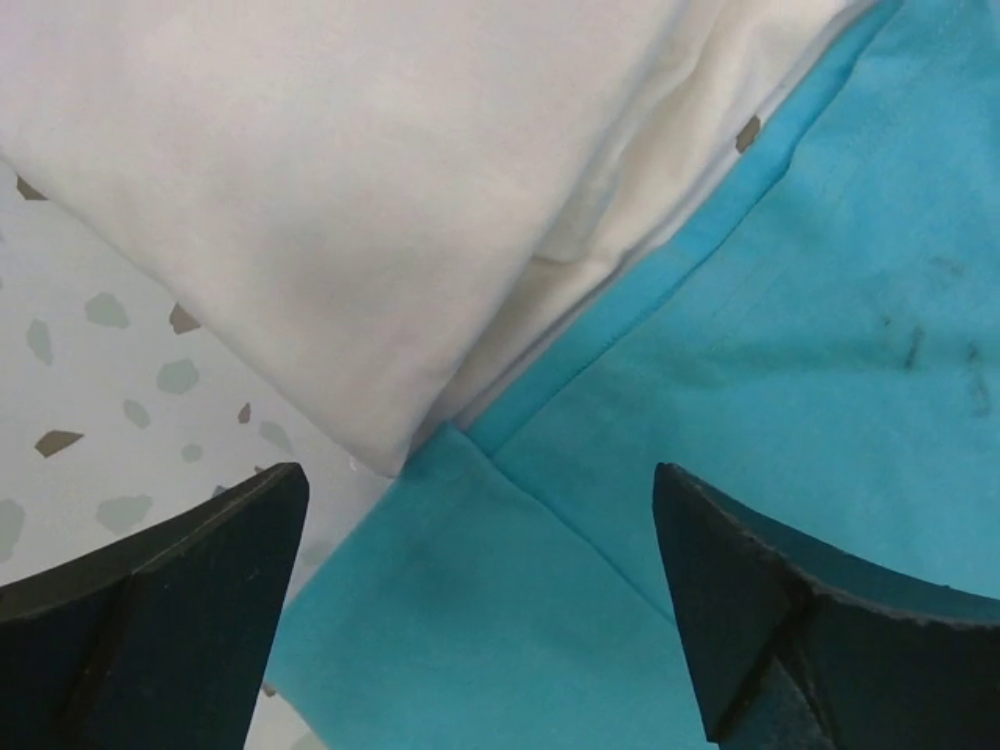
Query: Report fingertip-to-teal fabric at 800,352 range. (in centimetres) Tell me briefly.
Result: Close to 10.2 cm.
